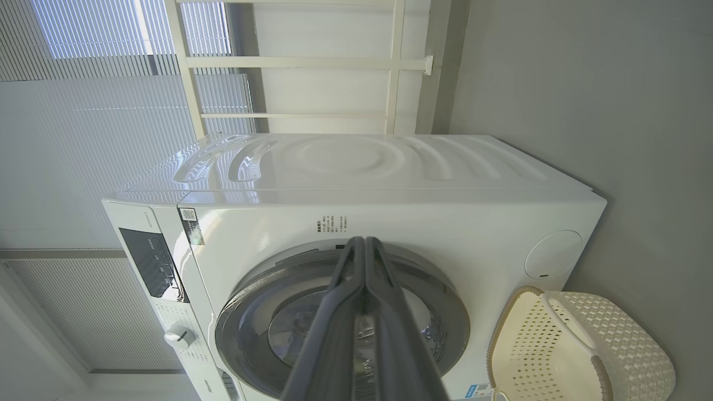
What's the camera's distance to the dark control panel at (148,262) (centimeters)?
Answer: 44.3 cm
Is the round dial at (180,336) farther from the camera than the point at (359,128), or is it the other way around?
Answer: the point at (359,128)
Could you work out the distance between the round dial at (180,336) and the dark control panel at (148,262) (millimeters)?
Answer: 170 mm
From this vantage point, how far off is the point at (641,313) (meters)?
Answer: 0.397 m
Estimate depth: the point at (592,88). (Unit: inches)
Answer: 19.0 in
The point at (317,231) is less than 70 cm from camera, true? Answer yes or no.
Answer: yes
